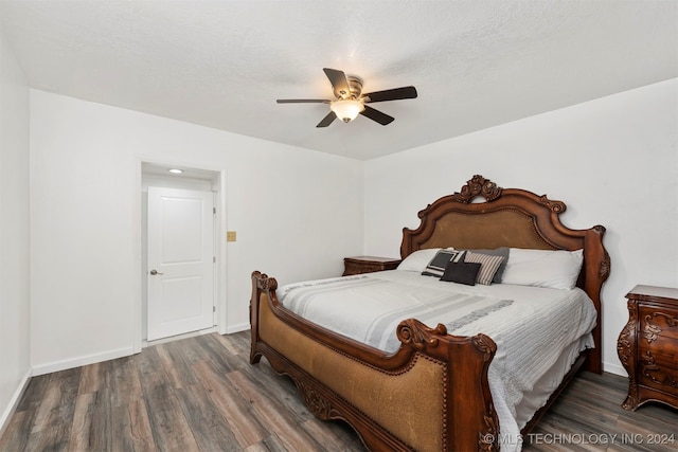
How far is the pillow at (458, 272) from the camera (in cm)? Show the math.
Opposite edges: (444, 269), (478, 275)
Actual size ≈ 33.7 cm
Apparent size = √((478 − 444)² + (275 − 269)²) = 35 px
Focal length ≈ 290 px
Distance from the camera = focal length × actual size ÷ apparent size = 290 × 33.7 ÷ 35 = 279.2 cm
